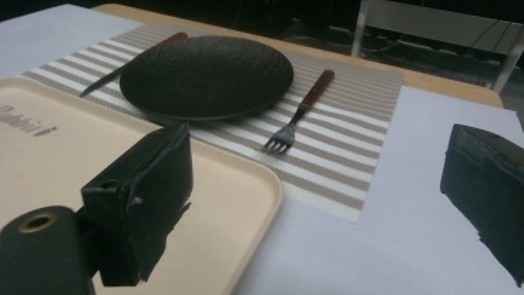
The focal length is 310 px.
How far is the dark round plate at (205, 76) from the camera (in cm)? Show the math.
Physical size: about 20.1 cm
Edges: (121, 78), (292, 78)
Size in the image = 292 - 121 = 171 px
Depth = focal length * physical size / size in the image = 310 * 20.1 / 171 = 36.4 cm
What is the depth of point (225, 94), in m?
0.371
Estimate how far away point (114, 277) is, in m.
0.066
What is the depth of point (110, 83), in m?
0.392
